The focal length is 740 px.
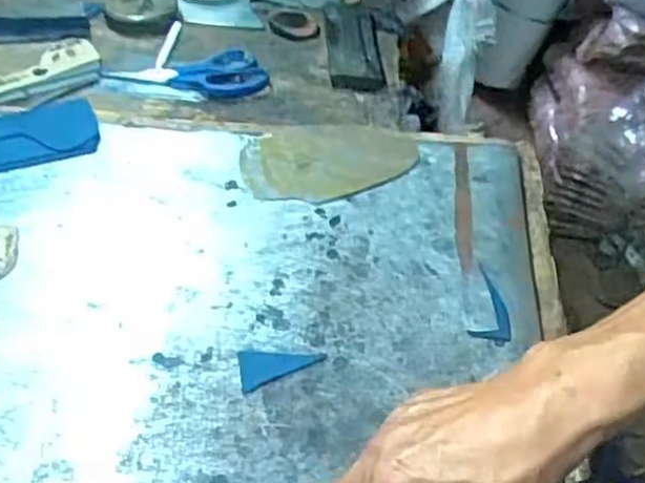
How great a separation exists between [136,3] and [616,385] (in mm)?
650

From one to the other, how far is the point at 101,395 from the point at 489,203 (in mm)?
323

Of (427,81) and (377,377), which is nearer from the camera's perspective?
(377,377)

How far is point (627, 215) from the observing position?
178.8 cm

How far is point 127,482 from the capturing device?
42.5cm

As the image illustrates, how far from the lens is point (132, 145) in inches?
24.72

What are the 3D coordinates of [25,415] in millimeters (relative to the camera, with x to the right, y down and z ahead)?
(-179, 105, 449)

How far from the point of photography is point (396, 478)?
33.1cm

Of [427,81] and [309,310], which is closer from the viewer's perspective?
[309,310]

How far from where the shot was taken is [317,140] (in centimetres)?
63.5

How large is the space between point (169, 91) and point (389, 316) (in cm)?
35.0

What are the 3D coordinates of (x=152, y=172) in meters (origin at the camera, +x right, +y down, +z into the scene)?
(-0.136, -0.055, 0.600)

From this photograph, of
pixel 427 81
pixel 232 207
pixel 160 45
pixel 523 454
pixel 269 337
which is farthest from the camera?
pixel 427 81

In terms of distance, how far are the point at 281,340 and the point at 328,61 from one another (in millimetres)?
381

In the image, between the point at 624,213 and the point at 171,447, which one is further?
the point at 624,213

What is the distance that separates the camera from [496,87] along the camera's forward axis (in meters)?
2.323

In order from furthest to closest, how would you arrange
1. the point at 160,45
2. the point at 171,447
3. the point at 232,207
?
the point at 160,45 > the point at 232,207 > the point at 171,447

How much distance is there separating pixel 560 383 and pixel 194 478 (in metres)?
0.219

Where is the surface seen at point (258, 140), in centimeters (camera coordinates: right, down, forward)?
(-5.4, -8.6, 63.2)

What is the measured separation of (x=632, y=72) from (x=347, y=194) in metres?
1.636

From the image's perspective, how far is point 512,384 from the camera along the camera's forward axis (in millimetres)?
344

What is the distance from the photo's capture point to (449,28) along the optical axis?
116.8cm

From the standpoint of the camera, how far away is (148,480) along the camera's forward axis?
0.426 m
